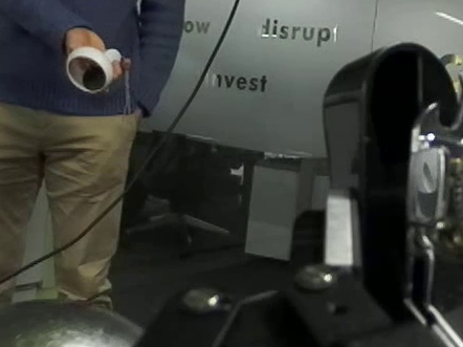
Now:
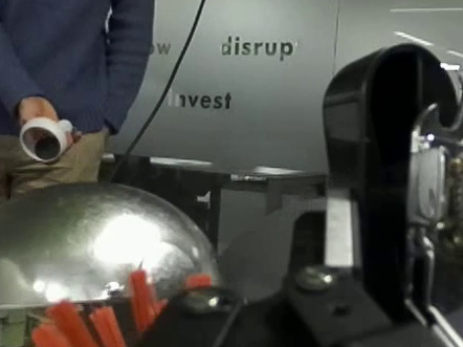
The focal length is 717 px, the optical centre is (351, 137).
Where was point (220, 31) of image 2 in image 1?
[259, 13]
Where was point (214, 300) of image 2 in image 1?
on the gripper
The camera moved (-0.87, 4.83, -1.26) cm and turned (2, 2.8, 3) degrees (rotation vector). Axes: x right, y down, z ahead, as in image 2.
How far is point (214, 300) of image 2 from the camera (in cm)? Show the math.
Same point in image 1: it moves with the camera, so can't triangulate
Depth ≈ 11.7 cm
